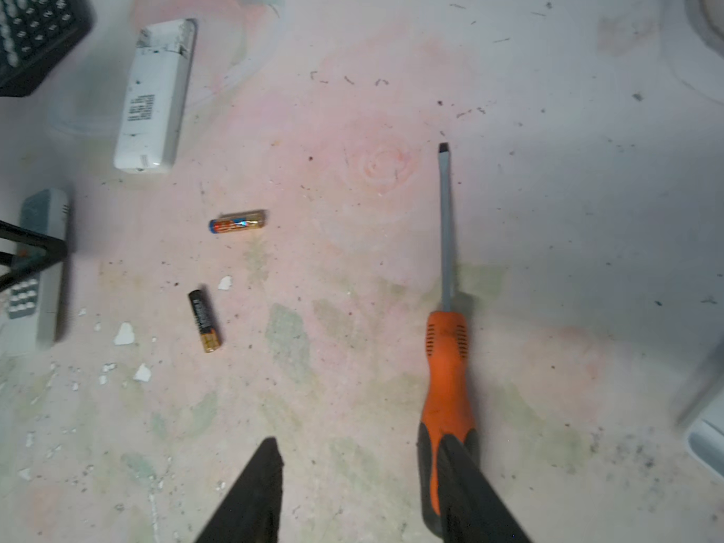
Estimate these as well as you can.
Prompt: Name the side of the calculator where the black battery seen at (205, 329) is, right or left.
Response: Right.

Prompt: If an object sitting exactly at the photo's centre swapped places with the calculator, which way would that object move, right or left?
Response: Left.

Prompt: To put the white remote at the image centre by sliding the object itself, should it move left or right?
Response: Right.

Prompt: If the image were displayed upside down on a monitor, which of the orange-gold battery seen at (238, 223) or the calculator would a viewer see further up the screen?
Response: The orange-gold battery.

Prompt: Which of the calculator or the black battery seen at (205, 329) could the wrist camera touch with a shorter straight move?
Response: The black battery.

